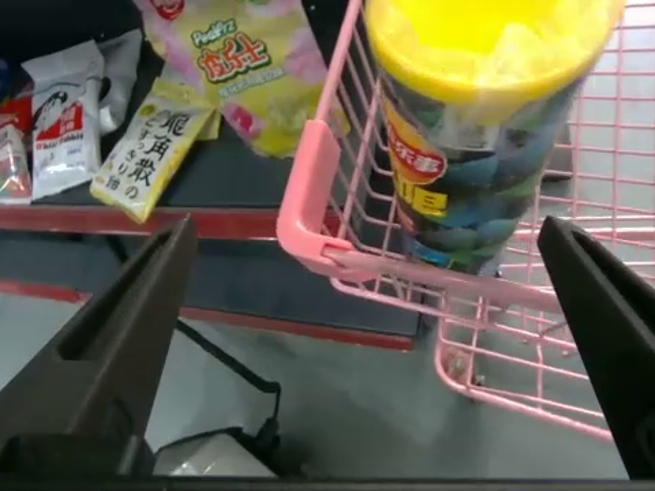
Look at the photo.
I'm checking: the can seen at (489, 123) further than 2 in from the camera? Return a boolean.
True
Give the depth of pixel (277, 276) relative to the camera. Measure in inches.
I'd say 36.2 in.
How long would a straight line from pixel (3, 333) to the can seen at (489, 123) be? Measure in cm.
Estimated: 159.3 cm.
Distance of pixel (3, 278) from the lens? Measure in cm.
Maybe 124.2 cm.
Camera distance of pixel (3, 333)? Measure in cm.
Roughly 132.7 cm.
